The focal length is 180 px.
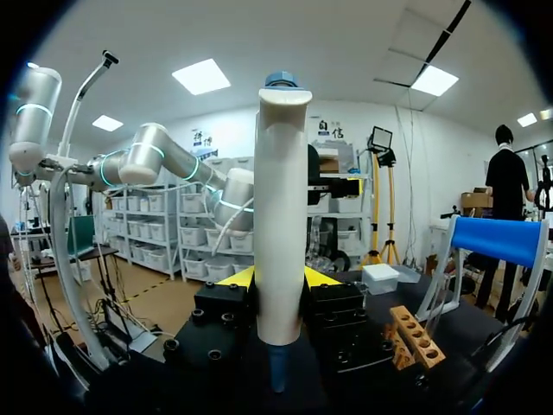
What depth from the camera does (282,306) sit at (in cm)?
8.0

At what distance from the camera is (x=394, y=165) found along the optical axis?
2212 millimetres

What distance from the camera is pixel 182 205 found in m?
2.15

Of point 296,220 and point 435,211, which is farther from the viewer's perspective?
point 435,211

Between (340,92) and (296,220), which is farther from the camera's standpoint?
(340,92)

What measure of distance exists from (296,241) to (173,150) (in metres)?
0.58

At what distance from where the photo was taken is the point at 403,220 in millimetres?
2163

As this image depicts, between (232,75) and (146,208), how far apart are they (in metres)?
2.26

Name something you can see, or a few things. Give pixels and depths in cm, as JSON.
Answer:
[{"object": "pipette", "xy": [281, 217], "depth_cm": 7.6}]

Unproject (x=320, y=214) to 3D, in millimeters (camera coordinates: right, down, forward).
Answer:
(413, 131, 1851)

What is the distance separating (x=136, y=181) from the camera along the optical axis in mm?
393

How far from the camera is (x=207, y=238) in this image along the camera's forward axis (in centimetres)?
201.0

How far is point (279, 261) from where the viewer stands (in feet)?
0.25

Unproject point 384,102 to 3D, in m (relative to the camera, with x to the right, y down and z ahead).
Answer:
(1.628, -1.559, 2.204)

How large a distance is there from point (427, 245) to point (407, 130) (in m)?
1.82

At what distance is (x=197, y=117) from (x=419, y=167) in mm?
3732

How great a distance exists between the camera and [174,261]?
218.3 centimetres

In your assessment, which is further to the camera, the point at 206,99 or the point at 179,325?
the point at 206,99
